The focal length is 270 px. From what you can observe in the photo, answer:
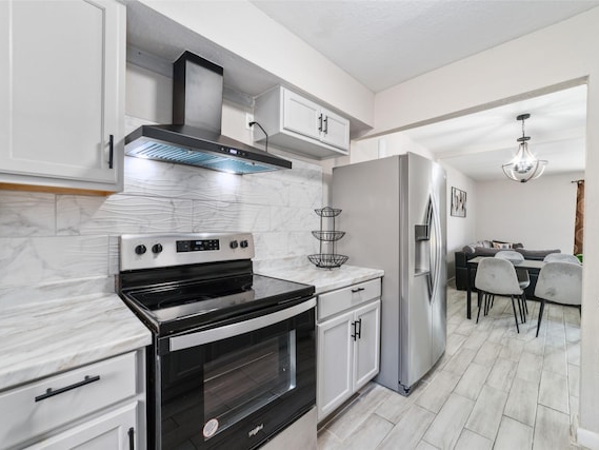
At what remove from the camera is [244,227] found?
1.90m

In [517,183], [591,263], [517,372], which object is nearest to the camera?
[591,263]

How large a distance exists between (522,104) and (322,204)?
2655 millimetres

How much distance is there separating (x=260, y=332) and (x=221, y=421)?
36 centimetres

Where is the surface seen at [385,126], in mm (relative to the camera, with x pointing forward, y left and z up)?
(2481, -788, 894)

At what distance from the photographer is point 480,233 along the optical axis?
7769 mm

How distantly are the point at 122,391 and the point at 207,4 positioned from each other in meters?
1.73

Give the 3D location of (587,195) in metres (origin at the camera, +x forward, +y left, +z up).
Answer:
(1.58, -1.68, 0.17)

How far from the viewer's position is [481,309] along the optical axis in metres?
4.03

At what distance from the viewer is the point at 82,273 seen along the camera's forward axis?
4.19 ft

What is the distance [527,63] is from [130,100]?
8.02 feet

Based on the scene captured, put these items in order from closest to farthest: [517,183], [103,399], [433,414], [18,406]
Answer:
[18,406] → [103,399] → [433,414] → [517,183]

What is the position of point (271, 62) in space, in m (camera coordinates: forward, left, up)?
(1.67, 0.17, 0.99)

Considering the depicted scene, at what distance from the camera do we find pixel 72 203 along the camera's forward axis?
1256 mm

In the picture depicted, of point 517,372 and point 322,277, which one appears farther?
point 517,372

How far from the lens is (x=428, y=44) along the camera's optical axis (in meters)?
1.89

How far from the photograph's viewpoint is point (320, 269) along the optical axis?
2158 millimetres

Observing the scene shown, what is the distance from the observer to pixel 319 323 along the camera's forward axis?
62.2 inches

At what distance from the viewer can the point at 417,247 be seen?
2080mm

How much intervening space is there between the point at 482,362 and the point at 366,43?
2.86 meters

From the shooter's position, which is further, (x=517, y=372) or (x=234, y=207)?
(x=517, y=372)

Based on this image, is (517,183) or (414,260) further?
(517,183)

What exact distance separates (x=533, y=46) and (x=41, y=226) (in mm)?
2930
